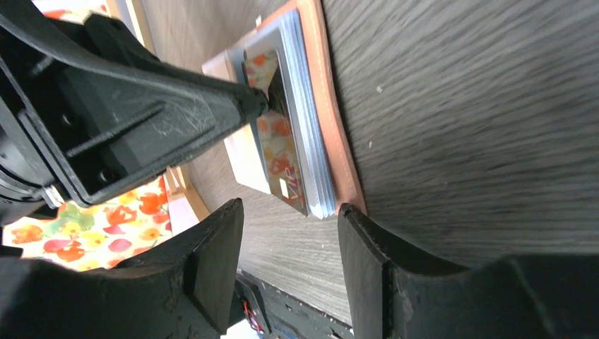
What's the front-to-back distance from the spot at pixel 496,47 to the spot at pixel 270,216, relative to the camera?
[A] 32.8 cm
[B] 56.4 cm
[C] 19.1 cm
[D] 96.9 cm
C
Looking at this photo, what's the depth of the spot at pixel 232,216?
[A] 3.9 cm
[B] 12.5 cm
[C] 7.0 cm
[D] 22.4 cm
B
Figure out the depth difference between the spot at pixel 273,54 and the closer spot at pixel 49,266
[A] 19.6 cm
[B] 10.4 cm
B
In the actual world, the spot at pixel 273,54 is how far from the spot at pixel 232,216?
[A] 12.7 cm
[B] 7.6 cm
[C] 21.4 cm
[D] 4.5 cm
B
What's the 3D distance the spot at pixel 362,164 to the spot at pixel 78,152?
[A] 12.4 cm
[B] 40.8 cm
[C] 18.4 cm
[D] 27.4 cm
A
